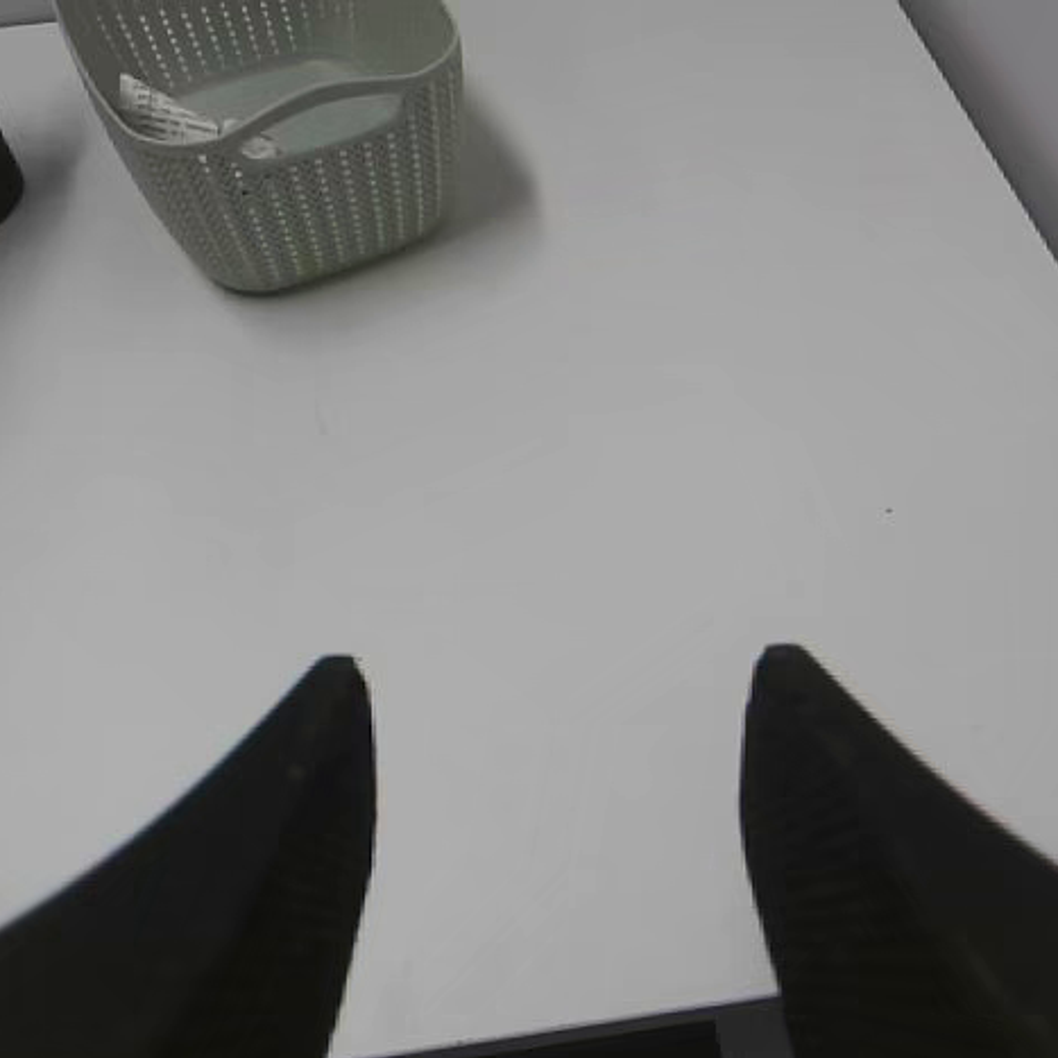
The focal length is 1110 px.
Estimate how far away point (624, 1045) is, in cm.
31.9
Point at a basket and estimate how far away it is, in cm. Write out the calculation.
Position in the image: (350, 84)
Edges: (116, 146), (458, 146)
Size in pixels = 458 - 116 = 342 px
True size ≈ 13.8 cm
Distance = focal length × true size / size in pixels = 1110 × 13.8 / 342 = 44.8 cm
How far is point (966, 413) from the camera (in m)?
0.438
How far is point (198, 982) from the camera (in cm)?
6.5
